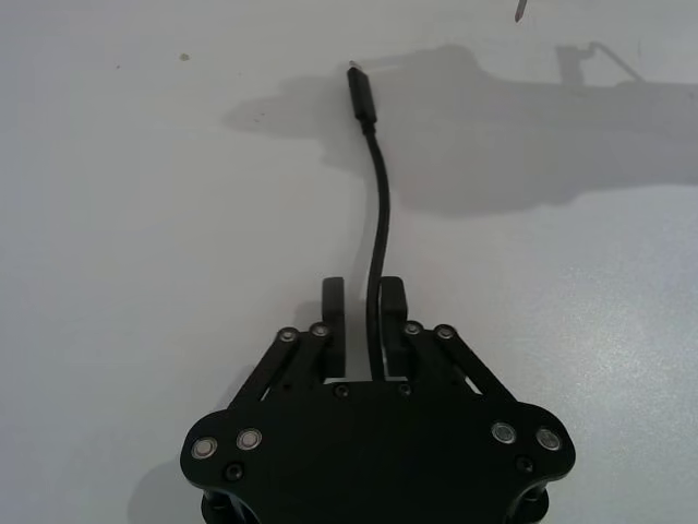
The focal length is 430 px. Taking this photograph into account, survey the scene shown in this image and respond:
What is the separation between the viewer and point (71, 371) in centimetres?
18.4

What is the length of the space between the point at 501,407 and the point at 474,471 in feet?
0.067

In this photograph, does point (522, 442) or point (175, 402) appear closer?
point (522, 442)

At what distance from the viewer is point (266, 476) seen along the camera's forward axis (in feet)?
0.311

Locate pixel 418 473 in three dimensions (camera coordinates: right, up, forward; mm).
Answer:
(16, -46, 95)

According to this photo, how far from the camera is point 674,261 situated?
0.646 feet

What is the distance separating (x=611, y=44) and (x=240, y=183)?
234mm

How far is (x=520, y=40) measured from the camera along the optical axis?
10.05 inches

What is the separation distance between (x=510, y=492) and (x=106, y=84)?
0.272 metres

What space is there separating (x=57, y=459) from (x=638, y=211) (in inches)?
11.06

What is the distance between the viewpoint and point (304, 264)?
0.199 metres

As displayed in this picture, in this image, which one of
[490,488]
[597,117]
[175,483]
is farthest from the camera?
[597,117]

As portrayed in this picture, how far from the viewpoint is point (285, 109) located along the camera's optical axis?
0.763 ft

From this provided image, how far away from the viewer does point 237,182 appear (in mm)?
217

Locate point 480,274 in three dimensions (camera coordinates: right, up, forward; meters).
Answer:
(0.060, -0.005, 0.194)

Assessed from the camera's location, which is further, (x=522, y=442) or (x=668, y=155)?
(x=668, y=155)

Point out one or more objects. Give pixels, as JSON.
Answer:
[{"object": "cable", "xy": [381, 209]}]

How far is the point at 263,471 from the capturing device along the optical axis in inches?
3.77
